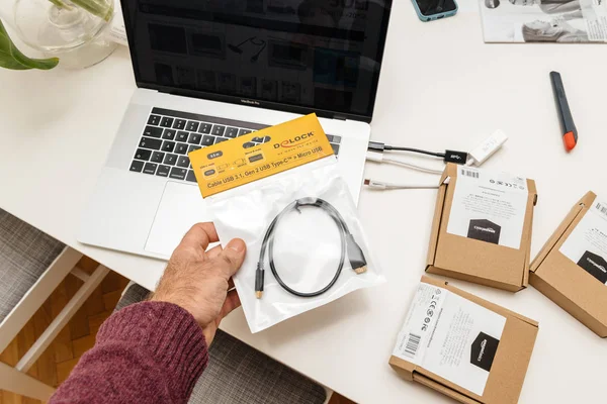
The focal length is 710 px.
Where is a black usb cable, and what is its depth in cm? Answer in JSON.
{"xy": [345, 247], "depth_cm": 77.9}
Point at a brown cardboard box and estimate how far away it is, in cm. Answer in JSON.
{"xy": [475, 249], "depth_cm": 79.3}
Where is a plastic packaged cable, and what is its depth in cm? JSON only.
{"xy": [285, 220], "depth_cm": 80.0}
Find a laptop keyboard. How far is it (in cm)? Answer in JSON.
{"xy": [188, 138], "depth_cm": 87.9}
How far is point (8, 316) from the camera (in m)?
0.978
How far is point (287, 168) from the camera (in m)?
0.820
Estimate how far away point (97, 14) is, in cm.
93.2
